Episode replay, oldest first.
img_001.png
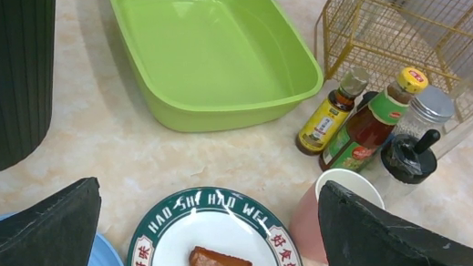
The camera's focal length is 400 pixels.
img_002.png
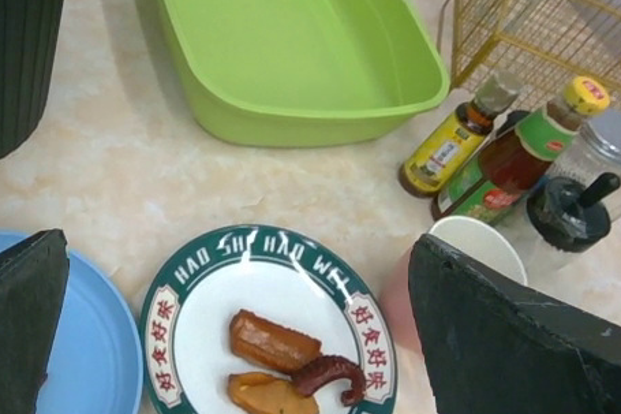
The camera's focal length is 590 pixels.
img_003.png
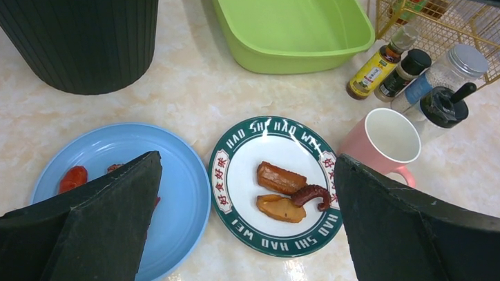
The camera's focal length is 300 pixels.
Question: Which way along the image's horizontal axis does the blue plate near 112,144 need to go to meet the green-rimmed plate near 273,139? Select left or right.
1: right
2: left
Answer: 1

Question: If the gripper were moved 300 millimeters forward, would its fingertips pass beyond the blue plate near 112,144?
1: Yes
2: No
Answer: 1

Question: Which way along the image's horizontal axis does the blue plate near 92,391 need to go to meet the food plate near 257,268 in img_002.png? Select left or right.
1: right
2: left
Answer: 1

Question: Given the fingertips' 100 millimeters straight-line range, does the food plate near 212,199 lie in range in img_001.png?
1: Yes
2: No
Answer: 2

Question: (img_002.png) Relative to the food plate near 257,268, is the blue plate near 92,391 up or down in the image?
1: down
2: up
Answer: 1

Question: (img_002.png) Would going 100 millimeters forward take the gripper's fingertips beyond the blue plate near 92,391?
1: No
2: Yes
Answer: 2

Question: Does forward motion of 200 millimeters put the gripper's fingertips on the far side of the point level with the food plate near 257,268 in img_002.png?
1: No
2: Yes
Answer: 2

